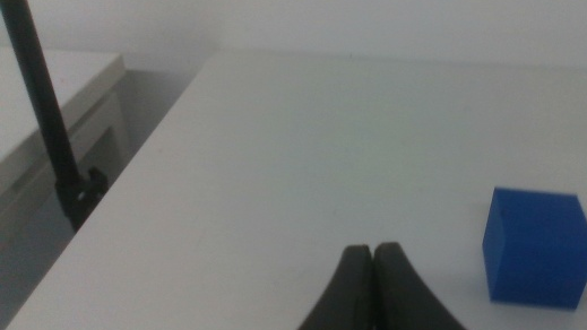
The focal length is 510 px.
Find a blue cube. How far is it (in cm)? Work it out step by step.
Location: (538, 248)
Opposite edges: (533, 305), (546, 192)
Size in pixels = sqrt((546 - 533)^2 + (305 - 192)^2) = 114 px
Actual size ≈ 6.8 cm
Depth = focal length * actual size / size in pixels = 510 * 6.8 / 114 = 30.4 cm
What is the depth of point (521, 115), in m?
0.502
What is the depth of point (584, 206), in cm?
38.5
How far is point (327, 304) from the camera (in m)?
0.089
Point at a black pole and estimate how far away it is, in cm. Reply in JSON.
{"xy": [41, 83], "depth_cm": 39.5}
